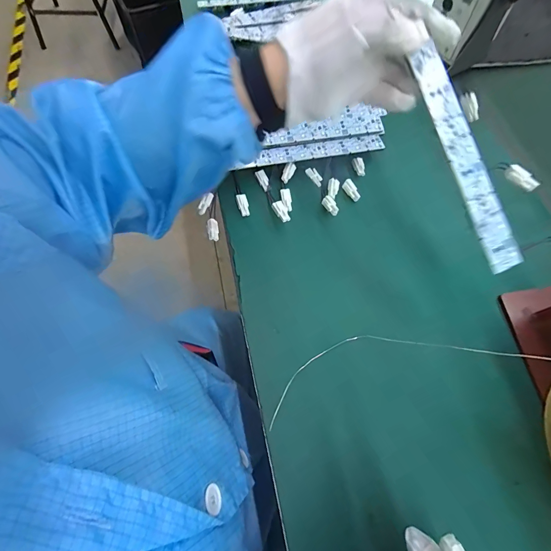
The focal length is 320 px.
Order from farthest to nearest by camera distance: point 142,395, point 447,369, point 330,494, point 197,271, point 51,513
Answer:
1. point 197,271
2. point 447,369
3. point 330,494
4. point 142,395
5. point 51,513

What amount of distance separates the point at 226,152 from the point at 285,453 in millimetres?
271

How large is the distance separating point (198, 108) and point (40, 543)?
252 mm

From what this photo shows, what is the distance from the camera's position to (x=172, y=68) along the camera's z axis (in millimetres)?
229

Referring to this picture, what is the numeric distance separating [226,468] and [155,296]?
1.027 metres

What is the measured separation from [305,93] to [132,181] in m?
0.154

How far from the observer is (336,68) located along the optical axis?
24.0cm

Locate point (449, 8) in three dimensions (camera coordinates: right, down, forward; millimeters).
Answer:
(215, -329, 399)

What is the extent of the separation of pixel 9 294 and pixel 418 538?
26.4 cm

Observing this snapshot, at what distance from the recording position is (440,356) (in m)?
0.307

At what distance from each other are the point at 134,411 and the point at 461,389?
0.876ft

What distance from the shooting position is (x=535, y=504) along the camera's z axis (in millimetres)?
258

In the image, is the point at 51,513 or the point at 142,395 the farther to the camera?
the point at 142,395

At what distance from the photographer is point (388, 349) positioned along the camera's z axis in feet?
1.072

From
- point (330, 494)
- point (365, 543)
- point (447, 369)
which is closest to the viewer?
point (365, 543)

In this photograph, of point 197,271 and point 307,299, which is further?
point 197,271

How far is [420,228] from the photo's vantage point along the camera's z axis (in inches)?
13.65

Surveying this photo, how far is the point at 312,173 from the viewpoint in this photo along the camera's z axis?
1.144ft

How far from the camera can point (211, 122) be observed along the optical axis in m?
0.235

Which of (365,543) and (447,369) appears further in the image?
(447,369)

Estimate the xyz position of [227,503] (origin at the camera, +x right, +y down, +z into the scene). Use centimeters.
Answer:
(-3.6, 17.3, 24.6)

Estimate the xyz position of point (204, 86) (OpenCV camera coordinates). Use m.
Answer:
(-0.049, -0.130, 0.223)

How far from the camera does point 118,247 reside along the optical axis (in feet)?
3.896
